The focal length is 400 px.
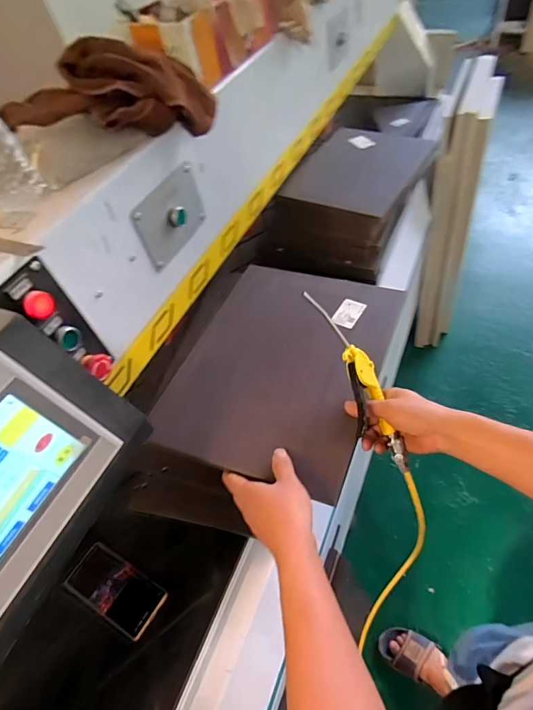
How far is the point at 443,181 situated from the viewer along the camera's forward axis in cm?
134.5

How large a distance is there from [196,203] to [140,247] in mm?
143

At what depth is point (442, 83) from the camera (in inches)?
71.98

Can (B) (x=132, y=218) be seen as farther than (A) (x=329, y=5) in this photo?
No

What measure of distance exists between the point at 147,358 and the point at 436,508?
1.294 meters

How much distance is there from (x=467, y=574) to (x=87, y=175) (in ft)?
5.004

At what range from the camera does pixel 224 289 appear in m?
0.797

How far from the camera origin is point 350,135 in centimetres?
105.4

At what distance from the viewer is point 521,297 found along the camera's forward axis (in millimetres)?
1980

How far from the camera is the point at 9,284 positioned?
44.3 cm

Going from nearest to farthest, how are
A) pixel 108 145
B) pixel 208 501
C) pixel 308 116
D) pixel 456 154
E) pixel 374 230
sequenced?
pixel 108 145
pixel 208 501
pixel 374 230
pixel 308 116
pixel 456 154

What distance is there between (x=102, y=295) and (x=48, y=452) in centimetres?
22.4

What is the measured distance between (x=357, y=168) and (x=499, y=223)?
1854 mm

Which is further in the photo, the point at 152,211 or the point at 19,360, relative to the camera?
the point at 152,211

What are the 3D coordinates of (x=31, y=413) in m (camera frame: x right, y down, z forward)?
(-0.215, 0.057, 0.398)

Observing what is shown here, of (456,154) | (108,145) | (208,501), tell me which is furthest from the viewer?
(456,154)

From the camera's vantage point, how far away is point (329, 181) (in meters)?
1.156

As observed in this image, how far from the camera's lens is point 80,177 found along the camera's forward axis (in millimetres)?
530

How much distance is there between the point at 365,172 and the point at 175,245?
0.706m

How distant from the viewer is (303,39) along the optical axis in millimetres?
856

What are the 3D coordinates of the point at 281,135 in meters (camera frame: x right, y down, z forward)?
(0.050, -0.566, 1.096)

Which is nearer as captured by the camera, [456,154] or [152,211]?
[152,211]

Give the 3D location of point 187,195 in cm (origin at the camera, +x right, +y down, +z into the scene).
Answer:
(-11.4, -24.2, 65.7)
